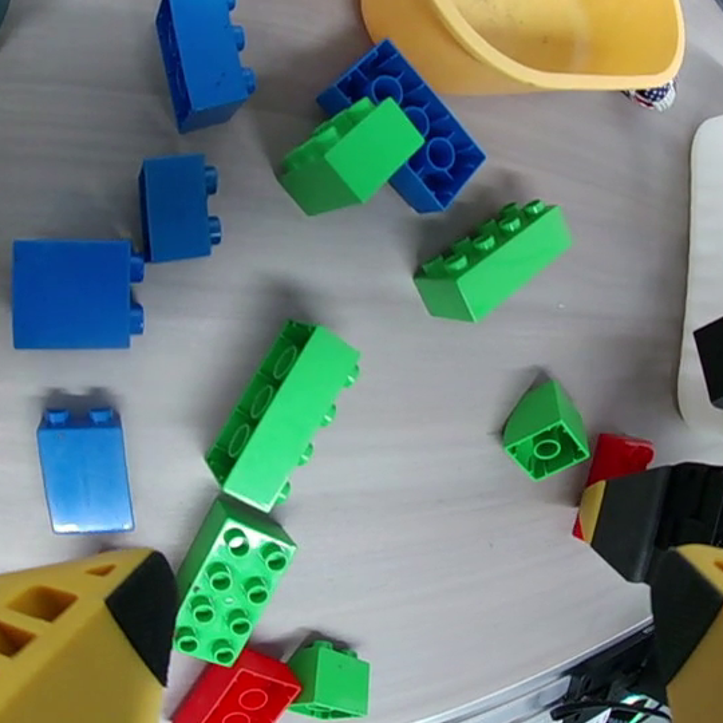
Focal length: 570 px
Would the chunky blue plastic brick at column 202, row 44 be right of centre in a horizontally flipped copy of this image? Answer: Yes.
Rotate the picture 90 degrees clockwise. Does the chunky blue plastic brick at column 202, row 44 end up above or below the green brick at column 462, row 284? Answer: Above.
Suppose the right side of the image were blacked out. Would the part of the yellow bin at column 492, row 11 be hidden? Answer: Yes.
